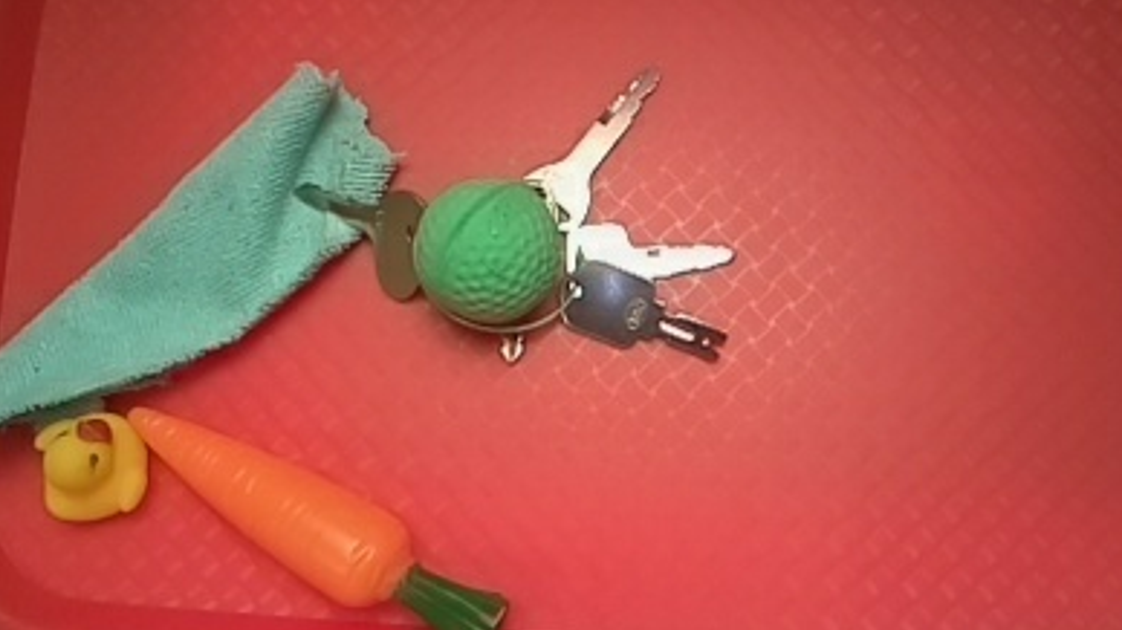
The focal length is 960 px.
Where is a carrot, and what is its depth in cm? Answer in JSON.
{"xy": [296, 530], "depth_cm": 27.8}
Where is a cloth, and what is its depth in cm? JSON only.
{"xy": [195, 261], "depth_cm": 29.8}
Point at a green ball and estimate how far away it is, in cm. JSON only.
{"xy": [487, 255], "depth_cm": 26.0}
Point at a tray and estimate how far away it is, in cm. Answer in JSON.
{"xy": [949, 547], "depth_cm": 28.7}
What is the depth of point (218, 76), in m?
0.311
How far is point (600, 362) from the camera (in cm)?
29.6
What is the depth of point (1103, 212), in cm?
29.5
